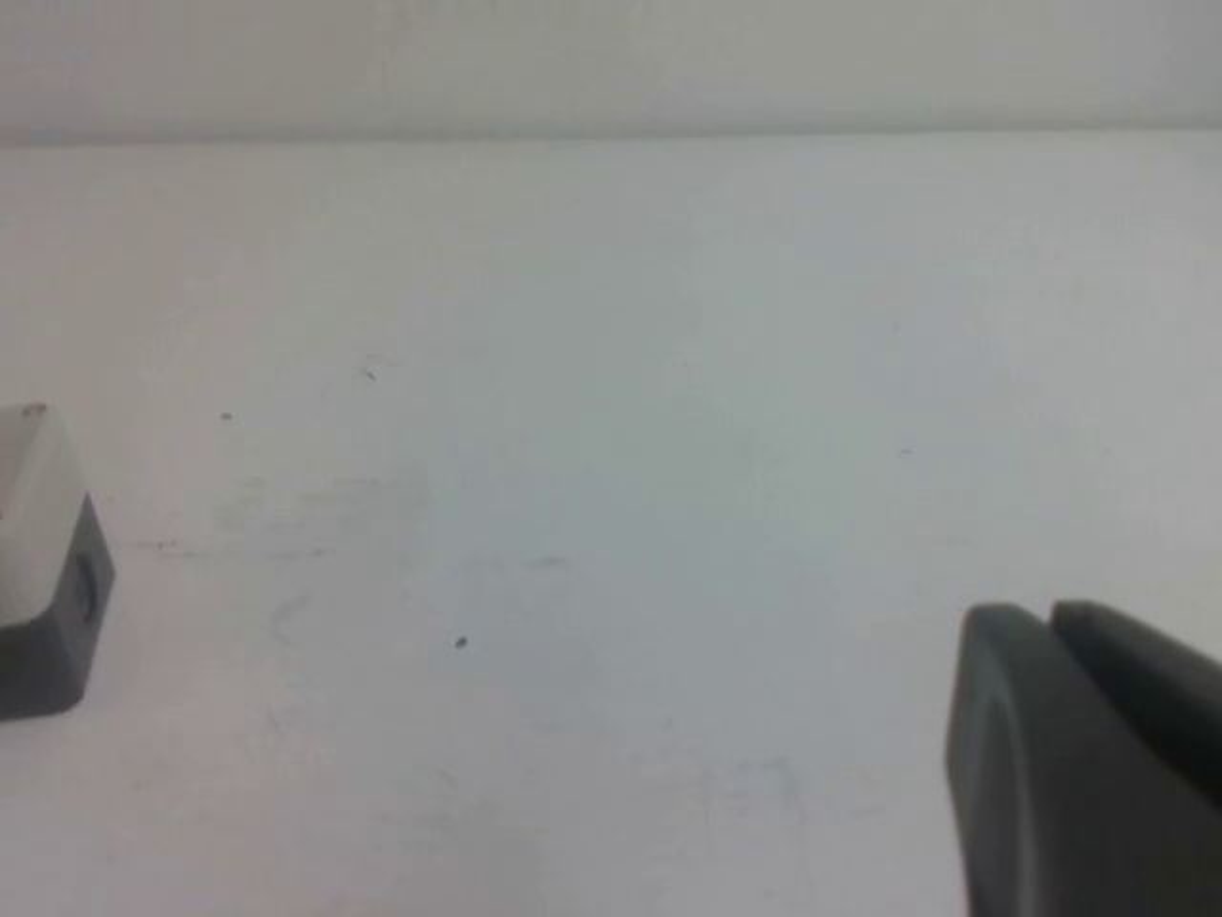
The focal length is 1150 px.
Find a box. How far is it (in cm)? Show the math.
Pixel: (42, 574)
Edge pixels: (57, 417), (57, 713)
Apparent size = 713 - 417 = 296 px
Real size ≈ 8.5 cm
Depth = focal length · real size / apparent size = 1150 · 8.5 / 296 = 33.0 cm
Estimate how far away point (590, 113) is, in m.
0.721
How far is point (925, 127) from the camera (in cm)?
72.0
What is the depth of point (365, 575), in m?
0.372
